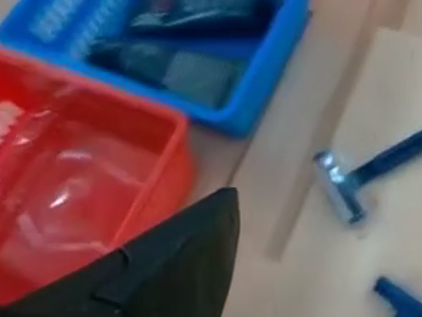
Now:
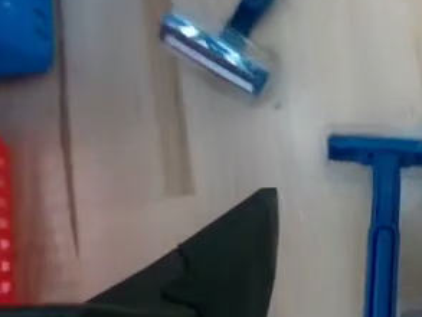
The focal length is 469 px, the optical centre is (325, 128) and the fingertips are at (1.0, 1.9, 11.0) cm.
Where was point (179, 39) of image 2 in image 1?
[319, 166]
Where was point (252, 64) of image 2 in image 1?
[358, 202]
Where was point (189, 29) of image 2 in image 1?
[328, 161]
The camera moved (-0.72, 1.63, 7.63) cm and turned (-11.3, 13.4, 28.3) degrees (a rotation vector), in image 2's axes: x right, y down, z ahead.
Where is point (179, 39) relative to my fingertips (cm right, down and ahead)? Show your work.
In image 1: (319, 166)
Lens distortion: small
Without the rotation = (319, 166) rotated by (11.3, -13.4, -28.3) degrees = (208, 102)
Disparity in y = 102 - 39 = 63 px
Pixels from centre = 102 - 128 = -26 px
Depth = (focal length · move down - pixels from centre · move ahead) / disparity = (469 · 1.63 - (-26) · 7.63) / 63 = (764.47 - (-198.38)) / 63 = 962.85 / 63 = 15.3 cm
Right of the camera = (x - centre x) · depth / focal length = (179 - 325) · 15.3 / 469 = -4.8 cm
Down from the camera = (y - centre y) · depth / focal length = (39 - 128) · 15.3 / 469 = -2.9 cm
From the fingertips = (right, down, depth) - fingertips = (-4.8, -2.9, 15.3) - (1.0, 1.9, 11.0) = (-5.8, -4.8, 4.3) cm
Would the fingertips close on that exact spot? no
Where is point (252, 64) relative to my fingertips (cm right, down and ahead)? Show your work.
In image 1: (358, 202)
Lens distortion: small
Without the rotation = (358, 202) rotated by (11.3, -13.4, -28.3) degrees = (261, 115)
Disparity in y = 115 - 64 = 51 px
Pixels from centre = 115 - 128 = -13 px
Depth = (focal length · move down - pixels from centre · move ahead) / disparity = (469 · 1.63 - (-13) · 7.63) / 51 = (764.47 - (-99.19)) / 51 = 863.66 / 51 = 16.9 cm
Right of the camera = (x - centre x) · depth / focal length = (252 - 325) · 16.9 / 469 = -2.6 cm
Down from the camera = (y - centre y) · depth / focal length = (64 - 128) · 16.9 / 469 = -2.3 cm
From the fingertips = (right, down, depth) - fingertips = (-2.6, -2.3, 16.9) - (1.0, 1.9, 11.0) = (-3.6, -4.2, 5.9) cm
Would the fingertips close on that exact spot? no
